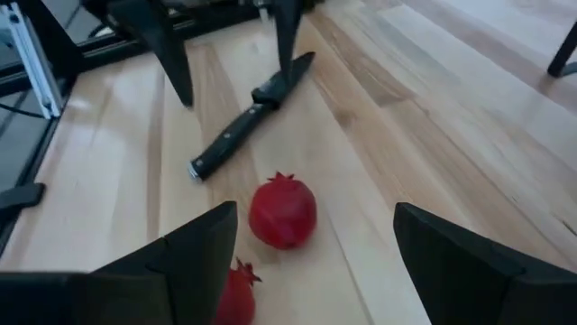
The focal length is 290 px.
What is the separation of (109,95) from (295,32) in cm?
30.4

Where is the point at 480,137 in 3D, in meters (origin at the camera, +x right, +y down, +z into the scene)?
(0.156, -0.022, 0.238)

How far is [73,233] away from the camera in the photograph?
25.0 cm

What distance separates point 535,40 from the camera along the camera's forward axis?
305 mm

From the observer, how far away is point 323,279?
0.189 m

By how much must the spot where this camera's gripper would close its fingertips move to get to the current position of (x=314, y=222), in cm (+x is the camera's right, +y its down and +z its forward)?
(0.6, 2.0, 8.7)

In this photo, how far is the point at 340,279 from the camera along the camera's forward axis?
7.36 inches

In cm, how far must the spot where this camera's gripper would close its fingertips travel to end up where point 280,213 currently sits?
7.7

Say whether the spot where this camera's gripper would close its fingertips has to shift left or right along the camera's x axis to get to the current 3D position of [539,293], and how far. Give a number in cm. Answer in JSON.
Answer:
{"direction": "right", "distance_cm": 3.4}

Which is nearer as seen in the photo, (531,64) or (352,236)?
(352,236)

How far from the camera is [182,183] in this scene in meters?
0.265

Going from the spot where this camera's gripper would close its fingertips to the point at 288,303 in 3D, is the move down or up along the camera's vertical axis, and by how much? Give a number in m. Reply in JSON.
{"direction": "down", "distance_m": 0.068}

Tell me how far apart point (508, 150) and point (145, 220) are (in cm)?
29.7

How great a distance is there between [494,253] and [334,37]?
365 mm

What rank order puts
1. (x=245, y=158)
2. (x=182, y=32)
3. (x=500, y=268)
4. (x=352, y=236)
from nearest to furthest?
(x=500, y=268)
(x=352, y=236)
(x=245, y=158)
(x=182, y=32)

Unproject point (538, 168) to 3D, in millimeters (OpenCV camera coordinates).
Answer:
(181, 3, 211)

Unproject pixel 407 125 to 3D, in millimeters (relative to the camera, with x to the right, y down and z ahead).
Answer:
(105, -35, 261)

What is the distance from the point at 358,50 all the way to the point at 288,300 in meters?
0.292

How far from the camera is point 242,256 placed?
0.209m

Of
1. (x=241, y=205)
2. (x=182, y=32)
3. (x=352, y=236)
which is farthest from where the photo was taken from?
(x=182, y=32)

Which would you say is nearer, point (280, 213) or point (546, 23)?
point (280, 213)

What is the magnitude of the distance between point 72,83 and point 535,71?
57.6cm

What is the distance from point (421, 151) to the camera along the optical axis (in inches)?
9.47

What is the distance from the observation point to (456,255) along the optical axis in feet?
0.238

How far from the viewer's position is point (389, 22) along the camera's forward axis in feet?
1.259

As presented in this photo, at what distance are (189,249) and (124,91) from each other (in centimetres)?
39.5

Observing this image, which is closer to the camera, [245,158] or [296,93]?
[245,158]
